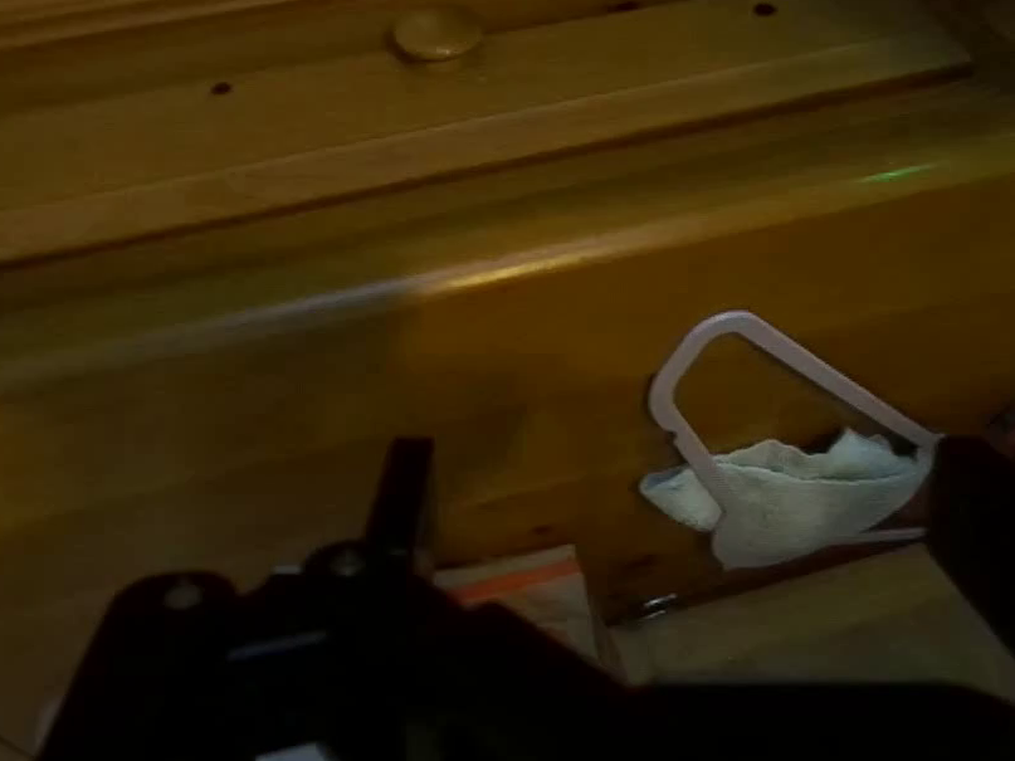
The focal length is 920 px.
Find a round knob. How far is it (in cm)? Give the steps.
Position in the image: (437, 33)
Opposite edges: (391, 38), (483, 30)
Size in pixels = √((483 − 391)² + (38 − 30)²) = 92 px
True size ≈ 4.1 cm
Distance from the camera = focal length × true size / size in pixels = 920 × 4.1 / 92 = 41.0 cm
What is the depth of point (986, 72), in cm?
40.8
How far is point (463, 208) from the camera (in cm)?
35.2
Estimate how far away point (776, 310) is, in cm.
39.5
